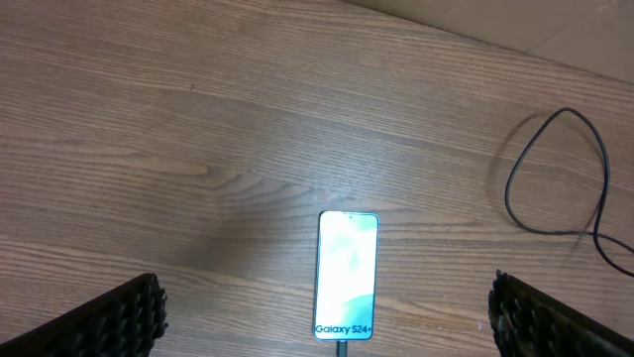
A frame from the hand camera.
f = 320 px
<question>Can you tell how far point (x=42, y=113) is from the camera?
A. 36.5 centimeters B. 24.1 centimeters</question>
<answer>A</answer>
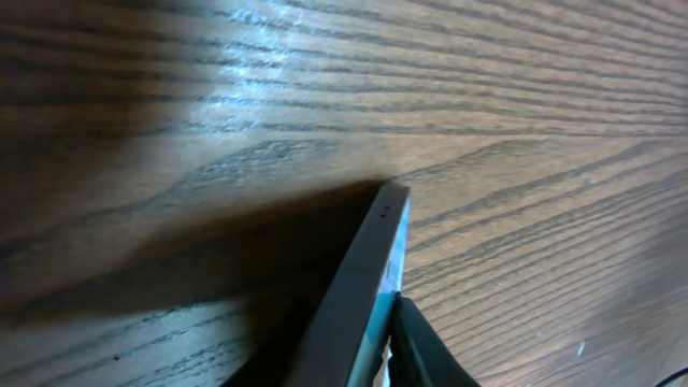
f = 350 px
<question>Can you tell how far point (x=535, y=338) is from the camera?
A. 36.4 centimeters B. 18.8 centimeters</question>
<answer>B</answer>
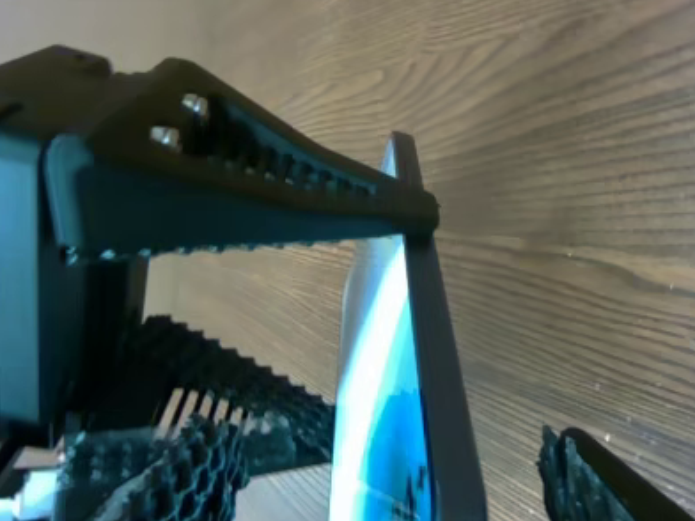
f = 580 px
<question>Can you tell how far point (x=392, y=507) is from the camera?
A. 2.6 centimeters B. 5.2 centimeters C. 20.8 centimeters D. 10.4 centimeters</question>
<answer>D</answer>
